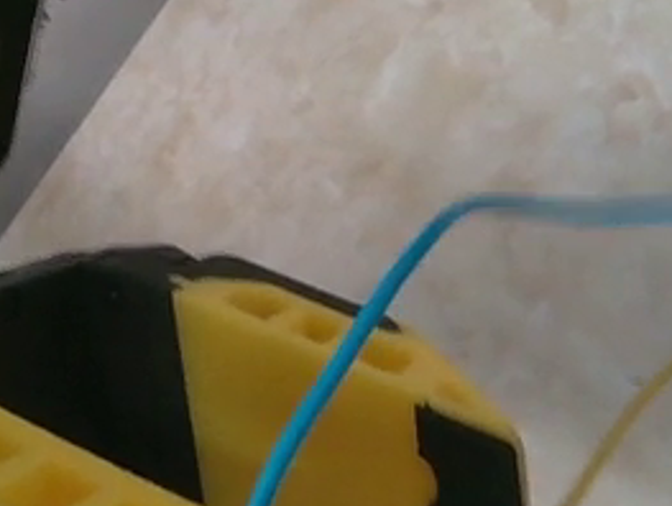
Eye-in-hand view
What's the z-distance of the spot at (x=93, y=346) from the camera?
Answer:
It's 6.9 in away.
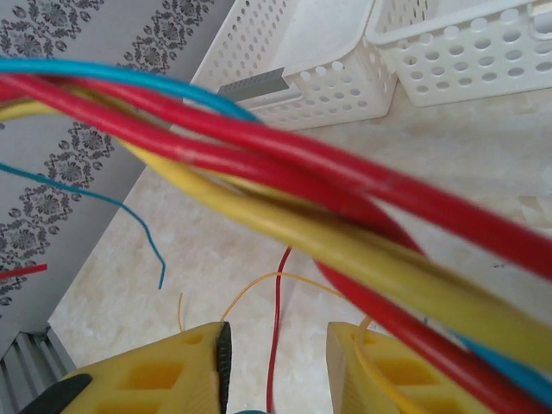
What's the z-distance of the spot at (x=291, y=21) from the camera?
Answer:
It's 19.0 in away.
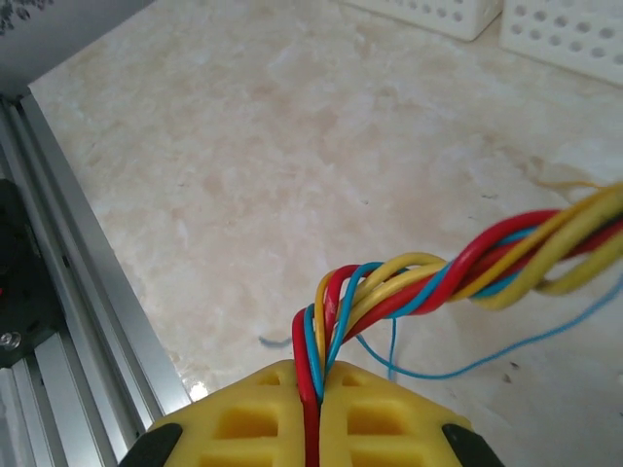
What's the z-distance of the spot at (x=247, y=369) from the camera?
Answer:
It's 9.5 in away.
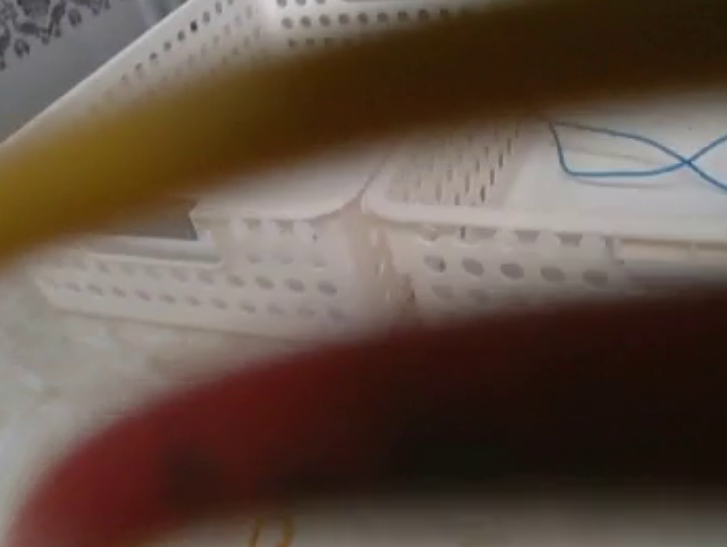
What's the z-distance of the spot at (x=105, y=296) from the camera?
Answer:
It's 15.7 in away.
